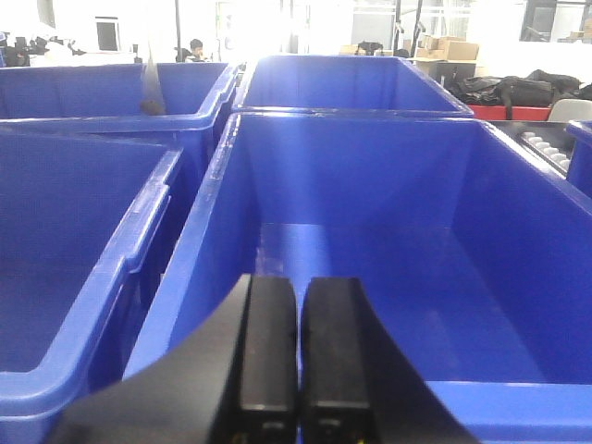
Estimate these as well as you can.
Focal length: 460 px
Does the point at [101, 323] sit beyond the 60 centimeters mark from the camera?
Nope.

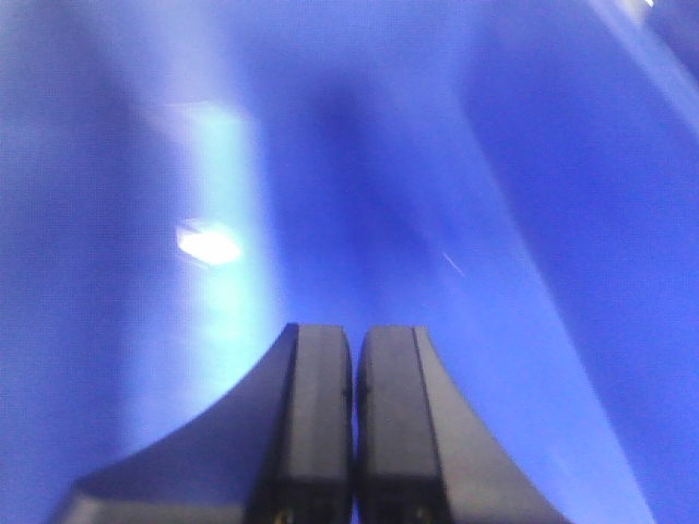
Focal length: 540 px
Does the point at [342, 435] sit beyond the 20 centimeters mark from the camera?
Nope.

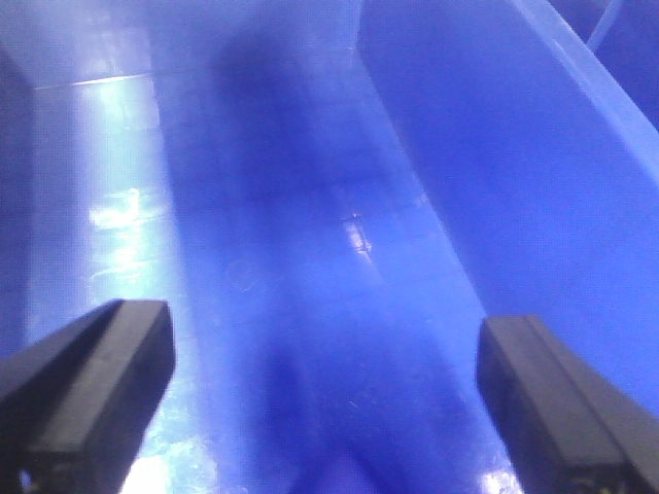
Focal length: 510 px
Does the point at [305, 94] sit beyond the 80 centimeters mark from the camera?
Nope.

